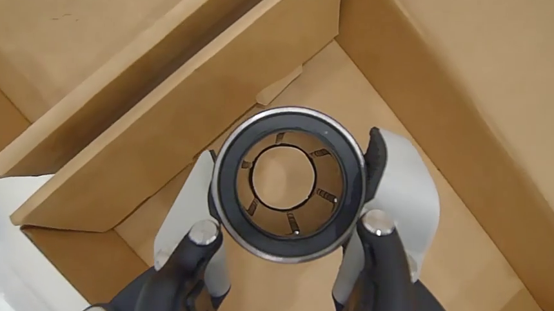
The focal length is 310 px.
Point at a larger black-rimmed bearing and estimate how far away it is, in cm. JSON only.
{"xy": [306, 228], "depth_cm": 10.8}
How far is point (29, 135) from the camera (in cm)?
13.2
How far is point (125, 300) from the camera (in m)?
0.078
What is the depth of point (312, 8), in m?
0.162
